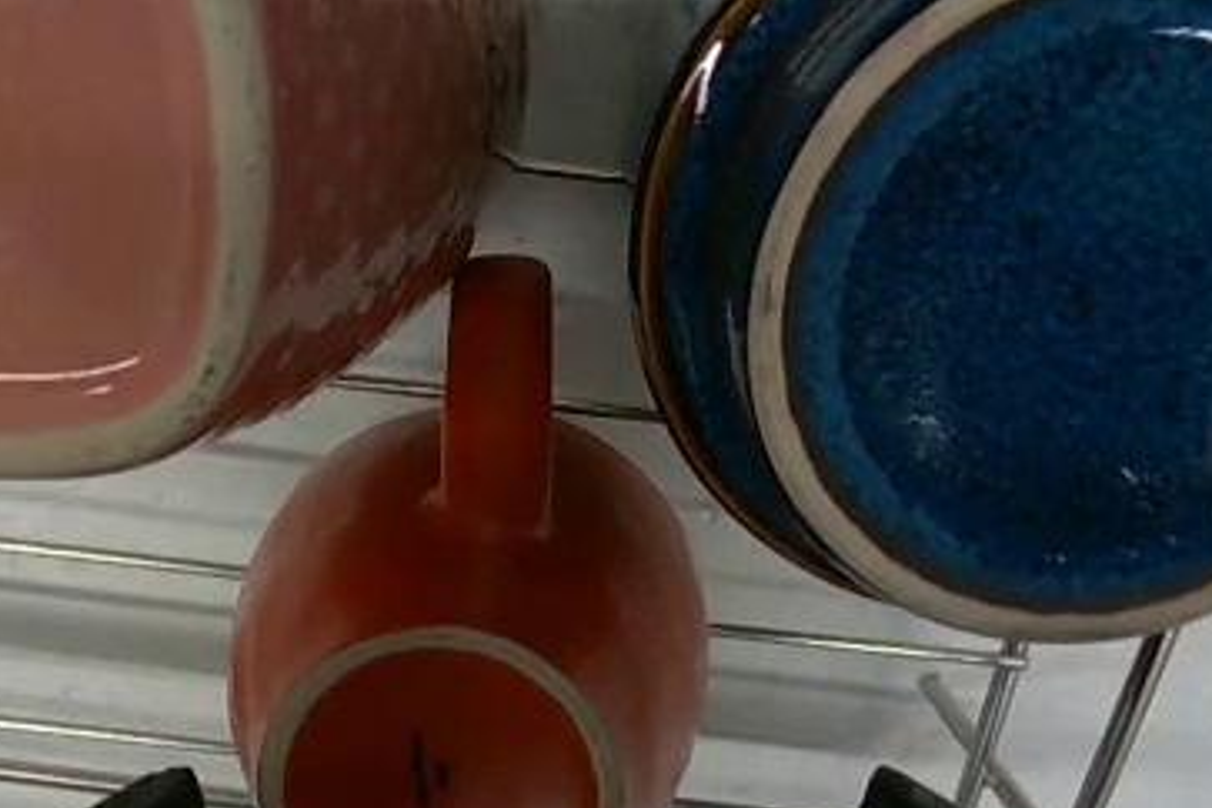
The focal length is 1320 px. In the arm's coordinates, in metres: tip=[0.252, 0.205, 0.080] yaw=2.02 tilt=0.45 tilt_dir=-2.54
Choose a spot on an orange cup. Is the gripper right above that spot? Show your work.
Orange cup: at (462, 702)
Going straight down, the gripper lands at: (521, 762)
Gap right in the image ≈ -0.005 m
Gap up in the image ≈ 0.012 m
Image right, in the arm's axes = (cos(yaw), sin(yaw)) = (cos(2.02), sin(2.02)) = (-0.434, 0.901)
Image up, in the arm's axes = (-sin(yaw), cos(yaw)) = (-0.901, -0.434)
Move = gap right × image right + gap up × image up = -0.005 × (-0.434, 0.901) + 0.012 × (-0.901, -0.434) = (-0.009, -0.010) m
Target = tip + move = (0.252, 0.205) + (-0.009, -0.010) = (0.243, 0.195) m
Length of the move = √((-0.009)² + (-0.010)²) = 0.013 m
Lined up (within 0.02 m)? 0.013 < 0.02, so yes
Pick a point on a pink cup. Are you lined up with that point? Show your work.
Pink cup: at (5, 85)
Going straight down, the gripper lands at: (521, 762)
Gap right in the image ≈ -0.027 m
Gap up in the image ≈ 0.074 m
Image right, in the arm's axes = (cos(yaw), sin(yaw)) = (cos(2.02), sin(2.02)) = (-0.434, 0.901)
Image up, in the arm's axes = (-sin(yaw), cos(yaw)) = (-0.901, -0.434)
Move = gap right × image right + gap up × image up = -0.027 × (-0.434, 0.901) + 0.074 × (-0.901, -0.434) = (-0.055, -0.056) m
Target = tip + move = (0.252, 0.205) + (-0.055, -0.056) = (0.197, 0.149) m
Length of the move = √((-0.055)² + (-0.056)²) = 0.078 m
Lined up (within 0.02 m)? 0.078 ≥ 0.02, so no
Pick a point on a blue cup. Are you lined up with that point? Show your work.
Blue cup: at (1093, 198)
Going straight down, the gripper lands at: (521, 762)
Gap right in the image ≈ 0.041 m
Gap up in the image ≈ 0.067 m
Image right, in the arm's axes = (cos(yaw), sin(yaw)) = (cos(2.02), sin(2.02)) = (-0.434, 0.901)
Image up, in the arm's axes = (-sin(yaw), cos(yaw)) = (-0.901, -0.434)
Move = gap right × image right + gap up × image up = 0.041 × (-0.434, 0.901) + 0.067 × (-0.901, -0.434) = (-0.078, 0.008) m
Target = tip + move = (0.252, 0.205) + (-0.078, 0.008) = (0.174, 0.213) m
Length of the move = √((-0.078)² + 0.008²) = 0.078 m
Lined up (within 0.02 m)? 0.078 ≥ 0.02, so no
